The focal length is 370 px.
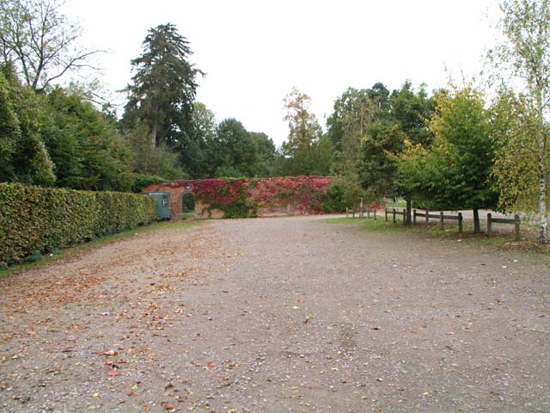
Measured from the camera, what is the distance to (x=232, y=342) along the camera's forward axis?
409 cm

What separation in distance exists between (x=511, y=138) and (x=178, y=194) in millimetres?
28130

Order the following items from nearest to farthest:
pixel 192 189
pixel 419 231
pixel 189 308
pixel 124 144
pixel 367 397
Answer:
pixel 367 397 < pixel 189 308 < pixel 419 231 < pixel 124 144 < pixel 192 189

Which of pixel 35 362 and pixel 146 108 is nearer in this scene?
pixel 35 362

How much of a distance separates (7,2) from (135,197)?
11.0 m

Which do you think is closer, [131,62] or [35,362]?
[35,362]

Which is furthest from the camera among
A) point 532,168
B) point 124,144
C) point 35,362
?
point 124,144

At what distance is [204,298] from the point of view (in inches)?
232

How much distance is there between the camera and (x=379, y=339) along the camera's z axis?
406 centimetres

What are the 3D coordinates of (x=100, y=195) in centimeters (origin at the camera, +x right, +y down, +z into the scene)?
(-752, -46, 1614)

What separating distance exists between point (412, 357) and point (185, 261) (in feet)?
22.4

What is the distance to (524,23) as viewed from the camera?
387 inches

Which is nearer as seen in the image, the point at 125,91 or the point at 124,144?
the point at 124,144

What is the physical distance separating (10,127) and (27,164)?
3.15m

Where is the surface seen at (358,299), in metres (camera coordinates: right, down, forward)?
(1.26, 1.40, 5.60)

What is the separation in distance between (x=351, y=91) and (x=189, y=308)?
42927mm

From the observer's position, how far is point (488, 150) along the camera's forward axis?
11250 mm

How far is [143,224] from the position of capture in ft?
83.3

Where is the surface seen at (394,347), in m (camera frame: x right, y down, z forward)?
(1.24, 1.45, 3.85)

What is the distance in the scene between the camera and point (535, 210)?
1014 cm

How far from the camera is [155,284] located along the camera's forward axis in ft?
23.0

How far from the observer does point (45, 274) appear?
8.50 m

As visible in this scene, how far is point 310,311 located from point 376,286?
1.80m
